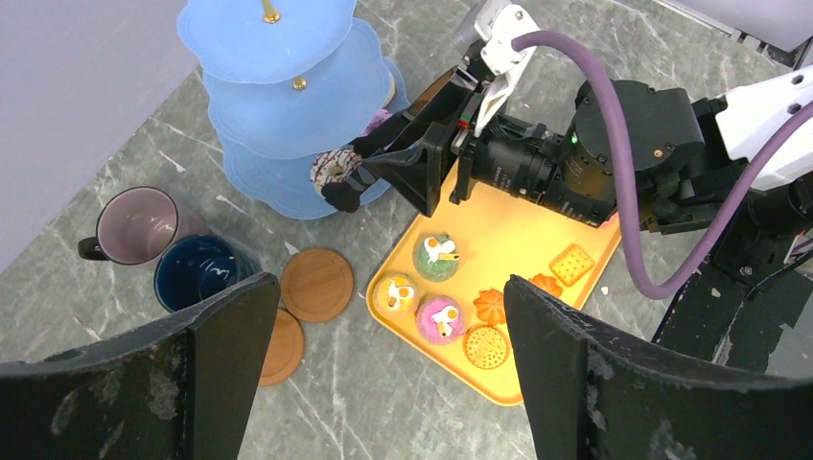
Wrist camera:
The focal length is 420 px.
What side-to-side motion aligns the claw with the dark-blue mug? [centimetres]
23.4 left

Still short of the dark-blue mug after the jaws advance 40 centimeters straight ahead?
No

